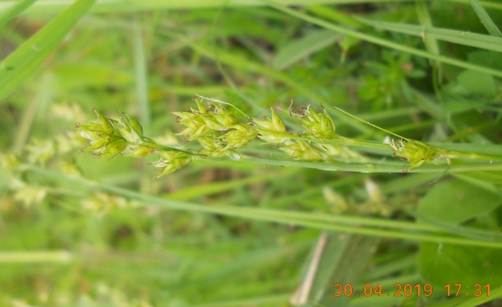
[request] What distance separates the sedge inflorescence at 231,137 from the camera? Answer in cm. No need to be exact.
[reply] 9
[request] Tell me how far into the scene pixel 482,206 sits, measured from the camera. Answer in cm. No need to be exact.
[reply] 12
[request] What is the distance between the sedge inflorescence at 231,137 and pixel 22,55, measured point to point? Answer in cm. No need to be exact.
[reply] 4
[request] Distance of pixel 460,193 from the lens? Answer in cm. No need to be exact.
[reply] 12
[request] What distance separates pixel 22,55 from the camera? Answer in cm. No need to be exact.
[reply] 11
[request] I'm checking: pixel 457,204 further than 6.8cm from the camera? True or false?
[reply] True
